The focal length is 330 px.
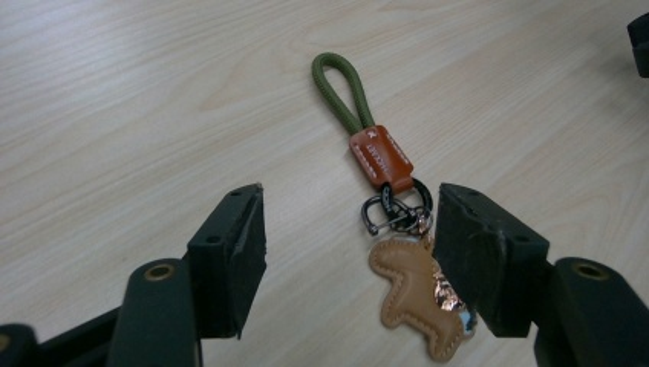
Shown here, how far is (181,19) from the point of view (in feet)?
0.741

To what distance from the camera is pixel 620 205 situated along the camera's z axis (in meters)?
0.199

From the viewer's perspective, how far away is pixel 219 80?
20.6 centimetres

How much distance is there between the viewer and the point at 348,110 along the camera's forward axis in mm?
200

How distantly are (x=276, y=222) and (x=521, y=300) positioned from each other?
0.120m

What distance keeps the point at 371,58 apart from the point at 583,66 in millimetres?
170

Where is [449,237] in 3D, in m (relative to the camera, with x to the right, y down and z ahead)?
(0.035, 0.015, 0.092)

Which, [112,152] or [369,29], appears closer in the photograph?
[112,152]

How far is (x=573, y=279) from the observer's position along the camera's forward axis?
62mm

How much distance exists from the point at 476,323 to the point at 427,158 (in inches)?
3.70

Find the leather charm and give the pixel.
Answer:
(418, 294)

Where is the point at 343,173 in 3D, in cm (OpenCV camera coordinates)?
(1.1, -0.6, 18.9)

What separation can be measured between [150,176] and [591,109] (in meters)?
0.291

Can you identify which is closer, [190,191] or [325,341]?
[325,341]

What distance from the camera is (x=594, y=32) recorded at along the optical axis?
278mm

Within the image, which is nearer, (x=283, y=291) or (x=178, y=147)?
(x=283, y=291)

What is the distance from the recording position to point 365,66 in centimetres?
23.1

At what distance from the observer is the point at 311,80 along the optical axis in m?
0.217
